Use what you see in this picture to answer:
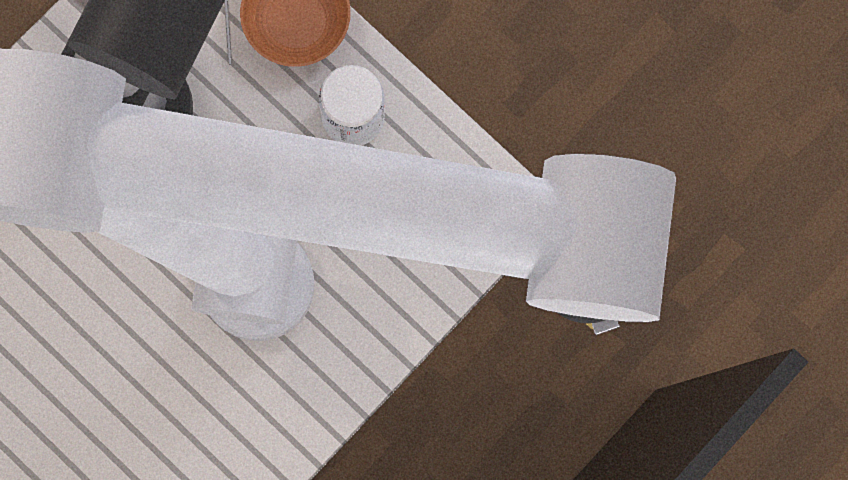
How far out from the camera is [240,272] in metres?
1.545

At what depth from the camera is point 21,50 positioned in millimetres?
1076

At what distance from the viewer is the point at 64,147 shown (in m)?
1.072

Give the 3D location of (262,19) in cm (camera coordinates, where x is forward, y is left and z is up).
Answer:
(188.6, 18.6, 25.4)

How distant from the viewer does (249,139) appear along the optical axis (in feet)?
3.652

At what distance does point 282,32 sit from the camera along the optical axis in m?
1.888

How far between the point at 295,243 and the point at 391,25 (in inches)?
36.83

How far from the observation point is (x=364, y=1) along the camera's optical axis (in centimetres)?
254.9

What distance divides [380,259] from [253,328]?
0.545ft

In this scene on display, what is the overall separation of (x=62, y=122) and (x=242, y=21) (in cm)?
80.5

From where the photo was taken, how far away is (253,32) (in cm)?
187.1

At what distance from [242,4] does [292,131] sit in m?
0.155

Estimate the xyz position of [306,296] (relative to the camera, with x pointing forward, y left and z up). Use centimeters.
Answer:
(181.5, 13.0, -6.3)

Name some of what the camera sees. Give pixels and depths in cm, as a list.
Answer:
- hex key (228, 32): 188.7 cm

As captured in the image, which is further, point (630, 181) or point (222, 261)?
point (222, 261)

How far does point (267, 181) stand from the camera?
1106 millimetres

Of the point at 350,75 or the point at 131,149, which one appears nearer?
the point at 131,149
